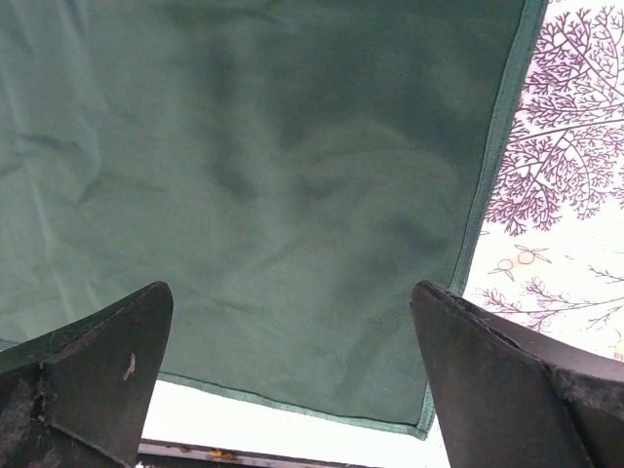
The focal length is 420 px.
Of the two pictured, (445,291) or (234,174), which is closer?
(445,291)

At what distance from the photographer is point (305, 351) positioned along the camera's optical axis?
0.24m

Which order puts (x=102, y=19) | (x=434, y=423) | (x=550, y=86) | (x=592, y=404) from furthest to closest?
(x=434, y=423) → (x=102, y=19) → (x=550, y=86) → (x=592, y=404)

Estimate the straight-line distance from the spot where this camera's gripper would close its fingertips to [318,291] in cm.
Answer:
7.6

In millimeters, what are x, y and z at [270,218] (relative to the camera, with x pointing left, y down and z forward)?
(21, -7, 210)

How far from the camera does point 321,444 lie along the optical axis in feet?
0.91

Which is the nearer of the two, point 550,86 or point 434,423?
point 550,86

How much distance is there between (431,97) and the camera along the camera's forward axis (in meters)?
0.17

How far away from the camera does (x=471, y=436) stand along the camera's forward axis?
10.1 centimetres

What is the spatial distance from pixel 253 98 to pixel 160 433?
10.46 inches

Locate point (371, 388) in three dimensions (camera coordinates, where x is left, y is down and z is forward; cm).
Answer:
(-3.5, 9.0, 24.6)

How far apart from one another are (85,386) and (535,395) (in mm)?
88

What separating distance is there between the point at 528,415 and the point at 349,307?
148 millimetres

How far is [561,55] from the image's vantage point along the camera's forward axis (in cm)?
15.4

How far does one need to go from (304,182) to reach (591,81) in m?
0.12

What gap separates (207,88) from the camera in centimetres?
18.7

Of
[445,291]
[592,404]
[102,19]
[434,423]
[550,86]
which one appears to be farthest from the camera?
[434,423]

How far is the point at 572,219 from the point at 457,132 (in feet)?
0.20

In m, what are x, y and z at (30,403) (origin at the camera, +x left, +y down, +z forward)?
(0.048, 0.029, 0.068)

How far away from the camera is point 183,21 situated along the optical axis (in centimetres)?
17.7

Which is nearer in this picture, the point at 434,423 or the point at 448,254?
the point at 448,254

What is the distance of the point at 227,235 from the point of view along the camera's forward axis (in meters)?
0.22

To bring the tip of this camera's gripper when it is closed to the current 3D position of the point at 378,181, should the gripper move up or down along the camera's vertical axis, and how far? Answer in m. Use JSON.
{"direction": "up", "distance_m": 0.043}

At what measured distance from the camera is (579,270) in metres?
0.19

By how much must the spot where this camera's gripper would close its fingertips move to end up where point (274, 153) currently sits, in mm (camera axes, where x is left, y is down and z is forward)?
(10, -57, 45)

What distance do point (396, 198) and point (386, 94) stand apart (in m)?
0.04

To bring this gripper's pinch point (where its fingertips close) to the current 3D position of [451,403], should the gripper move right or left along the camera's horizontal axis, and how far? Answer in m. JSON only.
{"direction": "right", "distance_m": 0.045}
